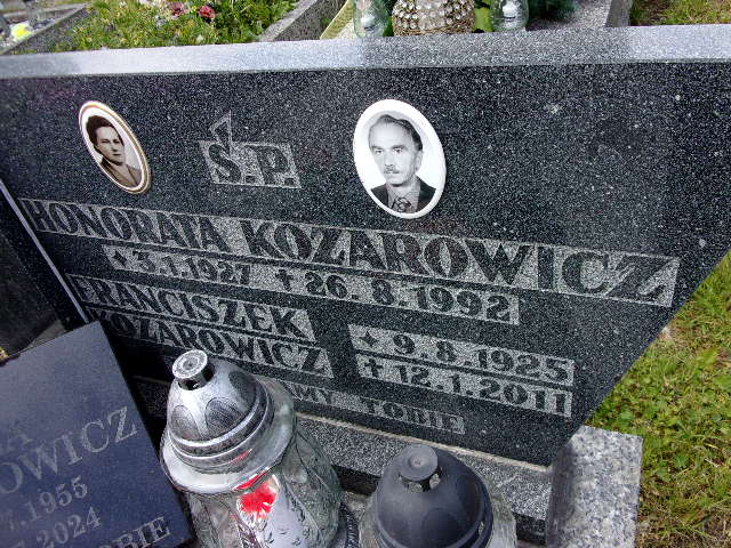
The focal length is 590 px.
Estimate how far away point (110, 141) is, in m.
0.655
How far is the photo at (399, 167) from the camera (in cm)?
53.6
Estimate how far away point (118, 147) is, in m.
0.655
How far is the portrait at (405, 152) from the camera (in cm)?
53.6
